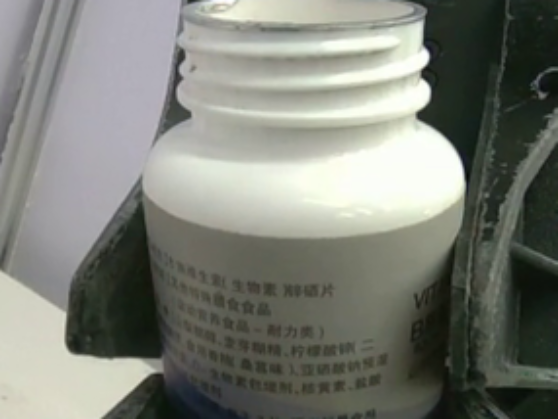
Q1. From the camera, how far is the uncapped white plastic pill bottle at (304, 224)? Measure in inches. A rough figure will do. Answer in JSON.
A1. {"value_in": 4}

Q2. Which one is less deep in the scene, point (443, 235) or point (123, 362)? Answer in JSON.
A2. {"value": "point (443, 235)"}

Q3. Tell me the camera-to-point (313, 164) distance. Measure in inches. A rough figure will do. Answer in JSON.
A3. {"value_in": 4}

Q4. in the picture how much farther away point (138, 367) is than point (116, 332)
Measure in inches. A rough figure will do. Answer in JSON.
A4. {"value_in": 26}

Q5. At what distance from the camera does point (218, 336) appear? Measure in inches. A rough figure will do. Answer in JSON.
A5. {"value_in": 4}

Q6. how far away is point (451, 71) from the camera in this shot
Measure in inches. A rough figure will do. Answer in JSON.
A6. {"value_in": 7}

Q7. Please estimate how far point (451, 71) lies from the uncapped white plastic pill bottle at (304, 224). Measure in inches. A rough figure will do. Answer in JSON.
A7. {"value_in": 4}

